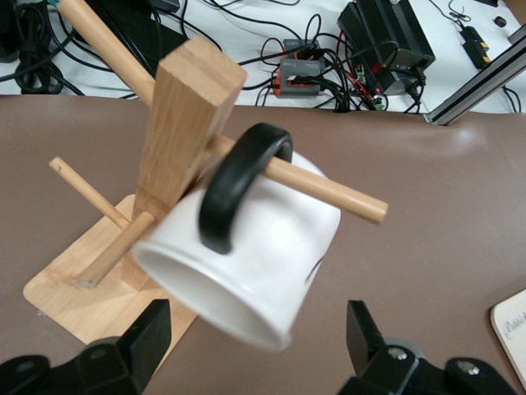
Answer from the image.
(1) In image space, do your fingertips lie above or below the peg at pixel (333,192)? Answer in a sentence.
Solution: In the picture, the fingertips are below the peg at pixel (333,192).
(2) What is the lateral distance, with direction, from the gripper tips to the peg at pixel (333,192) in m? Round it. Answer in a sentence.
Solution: To line the gripper up with the peg at pixel (333,192), it needs to move 0.03 m right.
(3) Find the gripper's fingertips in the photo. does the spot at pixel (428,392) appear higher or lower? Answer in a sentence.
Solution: The spot at pixel (428,392) is lower in the photo.
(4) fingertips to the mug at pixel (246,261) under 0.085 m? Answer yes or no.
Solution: Yes
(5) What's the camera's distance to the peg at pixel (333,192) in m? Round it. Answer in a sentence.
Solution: The distance between the camera and the peg at pixel (333,192) comes out to 0.14 m.
